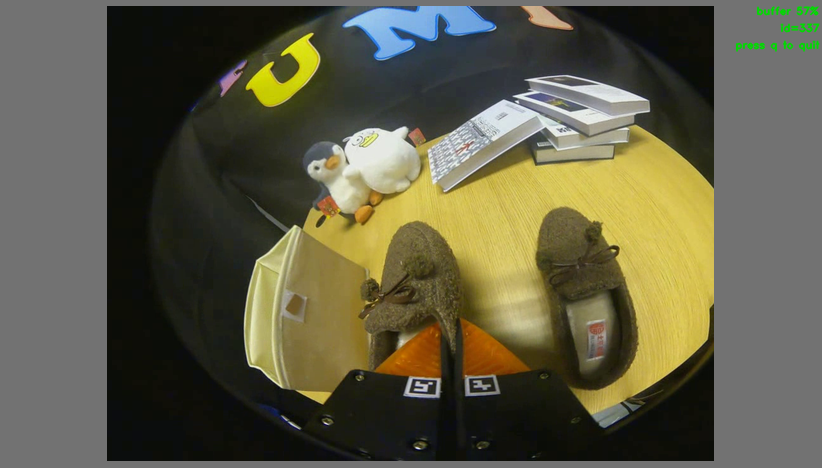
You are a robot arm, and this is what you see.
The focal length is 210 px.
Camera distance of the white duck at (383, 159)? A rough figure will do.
about 17in
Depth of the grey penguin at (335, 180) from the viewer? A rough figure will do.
about 18in
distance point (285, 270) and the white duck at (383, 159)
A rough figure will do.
about 13in
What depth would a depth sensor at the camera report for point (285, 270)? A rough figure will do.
about 9in
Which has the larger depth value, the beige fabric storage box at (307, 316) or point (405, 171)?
point (405, 171)
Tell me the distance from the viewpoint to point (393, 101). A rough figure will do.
about 19in
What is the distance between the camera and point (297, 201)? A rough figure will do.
about 33in
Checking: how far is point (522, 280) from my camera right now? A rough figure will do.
about 9in
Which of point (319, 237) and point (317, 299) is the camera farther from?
point (319, 237)
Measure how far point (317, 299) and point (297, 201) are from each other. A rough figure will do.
about 29in
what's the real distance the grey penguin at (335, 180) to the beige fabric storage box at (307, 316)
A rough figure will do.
about 13in
